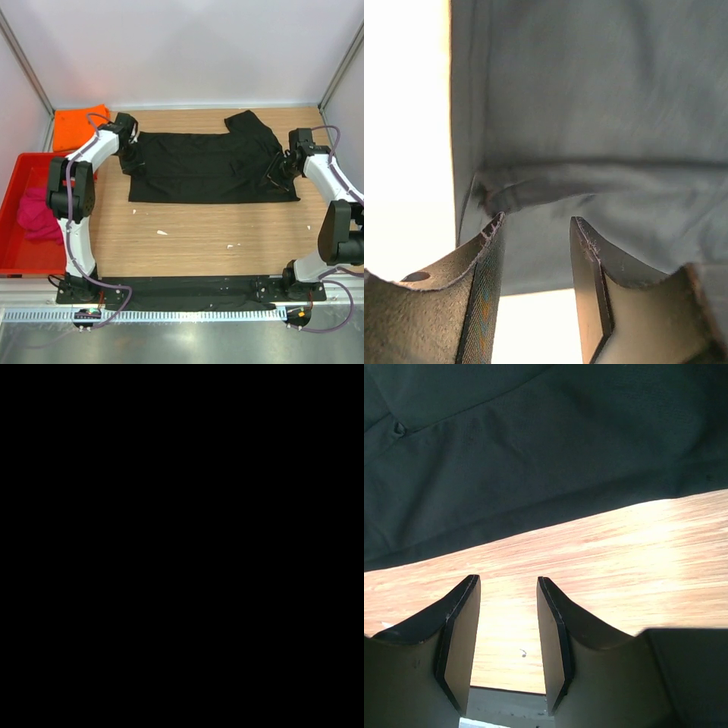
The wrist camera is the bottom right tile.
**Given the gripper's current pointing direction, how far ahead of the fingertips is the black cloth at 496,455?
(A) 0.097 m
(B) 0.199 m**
A

